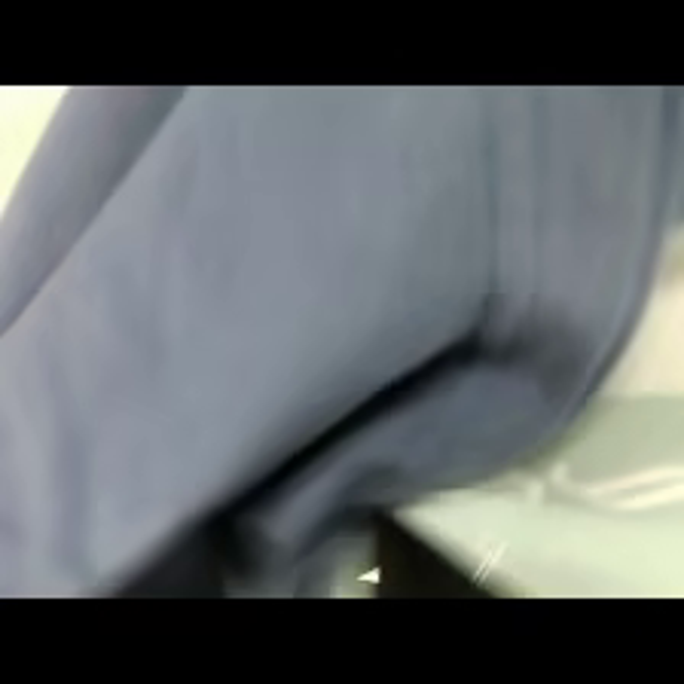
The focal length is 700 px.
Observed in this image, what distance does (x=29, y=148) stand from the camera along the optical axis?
0.547ft

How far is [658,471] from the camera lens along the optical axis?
0.124 meters

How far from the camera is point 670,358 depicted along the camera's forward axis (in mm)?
115

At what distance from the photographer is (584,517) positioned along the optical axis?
0.133m

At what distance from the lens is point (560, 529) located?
0.137 metres
